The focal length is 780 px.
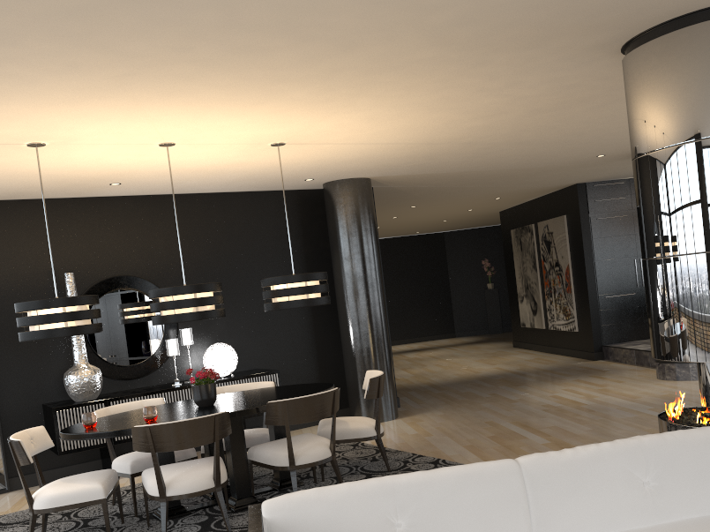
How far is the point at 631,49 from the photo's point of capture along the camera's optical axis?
452cm

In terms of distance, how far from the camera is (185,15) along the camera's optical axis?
3.41 m

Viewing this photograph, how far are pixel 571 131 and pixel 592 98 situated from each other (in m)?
1.39

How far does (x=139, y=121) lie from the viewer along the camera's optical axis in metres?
5.13

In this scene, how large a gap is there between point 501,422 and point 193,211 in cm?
393

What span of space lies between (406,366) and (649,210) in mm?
10108

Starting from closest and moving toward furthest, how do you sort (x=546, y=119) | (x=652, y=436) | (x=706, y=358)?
(x=652, y=436), (x=706, y=358), (x=546, y=119)

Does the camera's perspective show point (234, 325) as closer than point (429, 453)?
No

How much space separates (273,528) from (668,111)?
3068 millimetres

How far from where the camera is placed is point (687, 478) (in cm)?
287

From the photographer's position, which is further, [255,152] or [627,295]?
[627,295]

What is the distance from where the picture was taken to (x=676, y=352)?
4.29m

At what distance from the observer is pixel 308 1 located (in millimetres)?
3394

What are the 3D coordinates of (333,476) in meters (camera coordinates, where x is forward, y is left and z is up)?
(6.24, 0.17, -1.71)

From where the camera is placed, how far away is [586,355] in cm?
1204

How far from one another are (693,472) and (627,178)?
9.80 m

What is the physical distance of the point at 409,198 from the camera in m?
11.4

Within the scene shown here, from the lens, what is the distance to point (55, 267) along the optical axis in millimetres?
7717

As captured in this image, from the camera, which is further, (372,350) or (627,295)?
(627,295)

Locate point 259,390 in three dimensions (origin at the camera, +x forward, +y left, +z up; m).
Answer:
(6.44, 0.79, -1.03)

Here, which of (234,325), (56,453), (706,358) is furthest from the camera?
(234,325)

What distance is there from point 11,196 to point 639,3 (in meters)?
5.82

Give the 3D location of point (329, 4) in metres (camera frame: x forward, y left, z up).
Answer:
(3.46, 0.11, 1.12)
